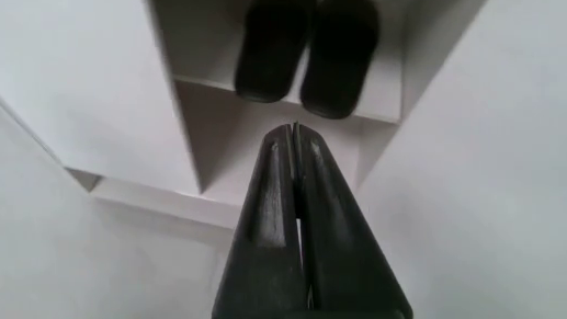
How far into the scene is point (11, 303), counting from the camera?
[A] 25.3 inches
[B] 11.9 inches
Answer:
[A]
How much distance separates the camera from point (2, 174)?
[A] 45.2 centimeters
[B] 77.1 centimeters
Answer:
[B]
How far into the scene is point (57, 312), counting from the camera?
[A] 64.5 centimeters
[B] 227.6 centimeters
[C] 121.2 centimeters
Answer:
[A]
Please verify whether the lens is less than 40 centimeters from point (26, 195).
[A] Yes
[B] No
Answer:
[B]
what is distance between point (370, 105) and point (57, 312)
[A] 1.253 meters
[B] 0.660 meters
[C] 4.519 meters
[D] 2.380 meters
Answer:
[B]
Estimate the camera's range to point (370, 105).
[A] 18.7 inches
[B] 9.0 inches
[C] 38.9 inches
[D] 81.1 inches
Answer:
[A]
